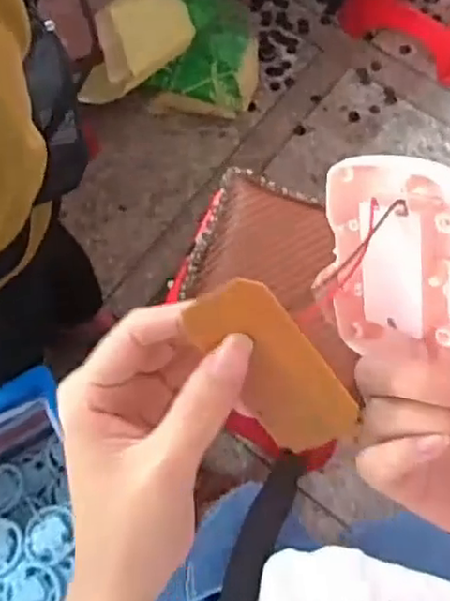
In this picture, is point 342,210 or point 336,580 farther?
point 336,580

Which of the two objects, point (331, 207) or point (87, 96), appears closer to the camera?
point (331, 207)

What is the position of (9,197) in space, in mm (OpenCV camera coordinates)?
(-156, -75, 475)

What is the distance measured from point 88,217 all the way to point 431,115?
910 millimetres

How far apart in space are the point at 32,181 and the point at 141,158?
1162mm

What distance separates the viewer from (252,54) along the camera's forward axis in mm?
1545

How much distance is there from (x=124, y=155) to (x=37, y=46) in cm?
95.2

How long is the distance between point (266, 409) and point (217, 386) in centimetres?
2.6

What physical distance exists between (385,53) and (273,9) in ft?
1.075

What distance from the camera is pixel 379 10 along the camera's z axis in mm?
1635

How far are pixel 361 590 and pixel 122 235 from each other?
4.028ft

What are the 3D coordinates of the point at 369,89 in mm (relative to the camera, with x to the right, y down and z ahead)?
(378, -549, 1678)

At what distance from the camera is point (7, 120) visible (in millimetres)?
434

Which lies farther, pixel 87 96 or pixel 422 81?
pixel 422 81

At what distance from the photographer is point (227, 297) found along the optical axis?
23.7 centimetres

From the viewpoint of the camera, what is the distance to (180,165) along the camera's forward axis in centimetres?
160.6

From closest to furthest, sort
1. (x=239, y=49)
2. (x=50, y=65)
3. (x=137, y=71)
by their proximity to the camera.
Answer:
(x=50, y=65), (x=137, y=71), (x=239, y=49)

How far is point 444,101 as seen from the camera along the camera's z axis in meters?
1.658

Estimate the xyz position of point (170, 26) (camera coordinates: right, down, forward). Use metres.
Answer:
(-0.110, -0.547, 1.271)

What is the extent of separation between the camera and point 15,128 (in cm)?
44.7

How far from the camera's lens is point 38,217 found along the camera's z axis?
0.774 m

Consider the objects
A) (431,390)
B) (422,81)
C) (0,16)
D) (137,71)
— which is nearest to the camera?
(431,390)

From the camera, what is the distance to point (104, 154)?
162.7cm
